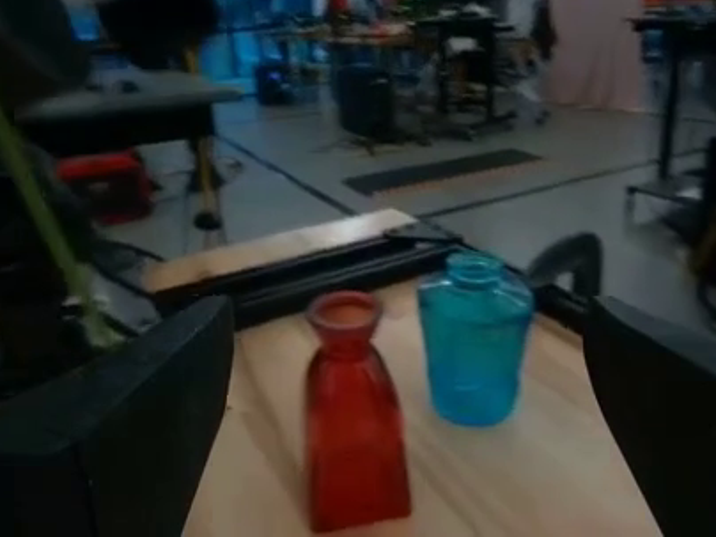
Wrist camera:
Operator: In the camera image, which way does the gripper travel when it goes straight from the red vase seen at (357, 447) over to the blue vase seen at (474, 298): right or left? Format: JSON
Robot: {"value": "right"}
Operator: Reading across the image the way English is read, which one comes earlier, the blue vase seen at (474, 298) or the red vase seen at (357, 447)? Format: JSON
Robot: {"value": "the red vase"}
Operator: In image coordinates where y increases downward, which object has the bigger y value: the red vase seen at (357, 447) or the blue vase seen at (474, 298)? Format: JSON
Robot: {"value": "the red vase"}
